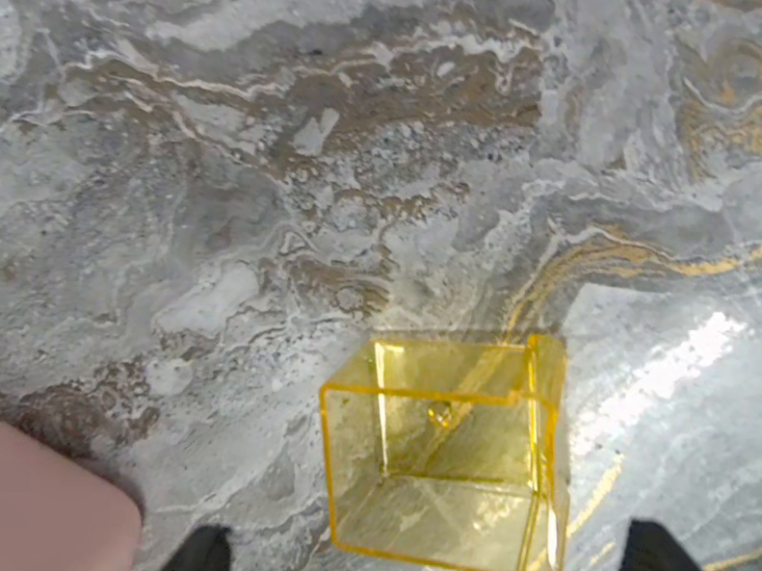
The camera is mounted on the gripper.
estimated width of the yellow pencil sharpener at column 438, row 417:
2.8 inches
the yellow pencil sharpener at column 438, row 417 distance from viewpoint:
7.5 inches
